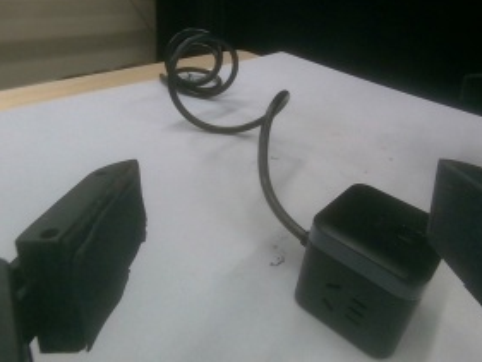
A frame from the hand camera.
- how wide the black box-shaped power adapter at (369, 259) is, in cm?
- 5.5 cm.
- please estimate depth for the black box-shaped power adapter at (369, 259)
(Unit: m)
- 0.170 m.
